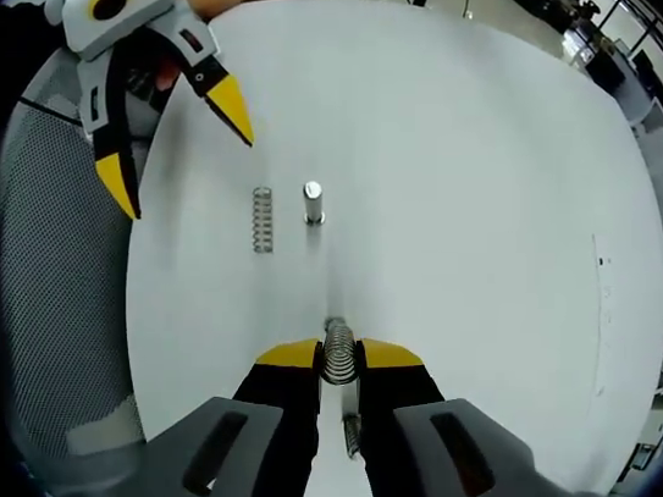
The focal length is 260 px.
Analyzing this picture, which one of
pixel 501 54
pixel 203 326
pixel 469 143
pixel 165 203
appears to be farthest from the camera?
pixel 501 54

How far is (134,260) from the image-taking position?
7.73 inches

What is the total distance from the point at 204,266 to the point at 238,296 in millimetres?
39

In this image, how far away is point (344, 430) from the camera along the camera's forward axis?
0.171 metres

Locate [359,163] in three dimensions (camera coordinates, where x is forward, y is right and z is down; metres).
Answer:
(0.223, 0.025, -0.077)

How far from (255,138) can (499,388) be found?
13.37 inches

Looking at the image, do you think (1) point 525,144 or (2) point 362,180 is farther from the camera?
(1) point 525,144

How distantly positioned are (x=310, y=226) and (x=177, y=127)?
19.1 centimetres

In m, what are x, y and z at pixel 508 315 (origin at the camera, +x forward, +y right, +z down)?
(0.199, 0.167, 0.067)

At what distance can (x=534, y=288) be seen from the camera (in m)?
0.205

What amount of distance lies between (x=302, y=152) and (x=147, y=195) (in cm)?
16.4

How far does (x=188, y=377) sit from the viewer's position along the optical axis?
0.177 m

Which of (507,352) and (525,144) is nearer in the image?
(507,352)

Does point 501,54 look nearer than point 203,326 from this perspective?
No

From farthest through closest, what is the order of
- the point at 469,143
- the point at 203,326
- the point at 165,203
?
1. the point at 469,143
2. the point at 165,203
3. the point at 203,326

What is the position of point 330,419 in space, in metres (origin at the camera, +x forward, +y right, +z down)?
(0.177, -0.001, 0.139)

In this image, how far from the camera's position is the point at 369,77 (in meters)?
0.249

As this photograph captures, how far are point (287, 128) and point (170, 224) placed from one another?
144mm

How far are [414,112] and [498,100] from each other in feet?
0.494

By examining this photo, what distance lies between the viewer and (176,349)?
0.597ft

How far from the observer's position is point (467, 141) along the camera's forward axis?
236 mm

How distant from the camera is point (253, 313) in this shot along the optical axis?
19.3cm

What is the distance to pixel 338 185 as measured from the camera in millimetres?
218
